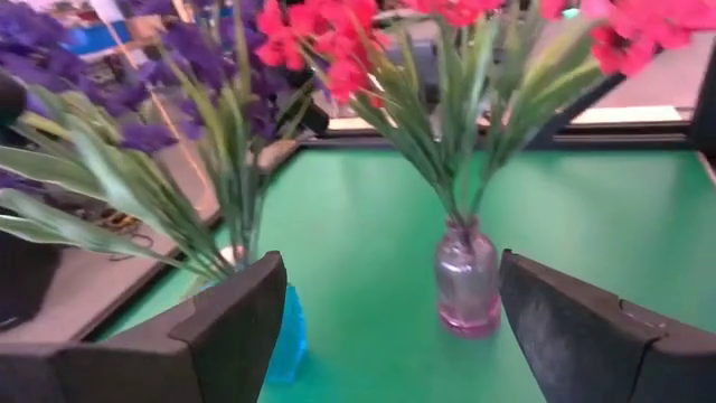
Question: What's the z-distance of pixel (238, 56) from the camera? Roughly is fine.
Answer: ~23 centimetres

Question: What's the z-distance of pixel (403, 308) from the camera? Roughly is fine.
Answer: ~42 centimetres

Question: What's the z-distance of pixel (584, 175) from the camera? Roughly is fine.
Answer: ~56 centimetres

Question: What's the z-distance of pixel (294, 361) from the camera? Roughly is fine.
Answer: ~36 centimetres

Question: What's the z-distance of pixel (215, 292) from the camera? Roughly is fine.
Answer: ~8 centimetres

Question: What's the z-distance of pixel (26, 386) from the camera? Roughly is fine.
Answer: ~4 centimetres

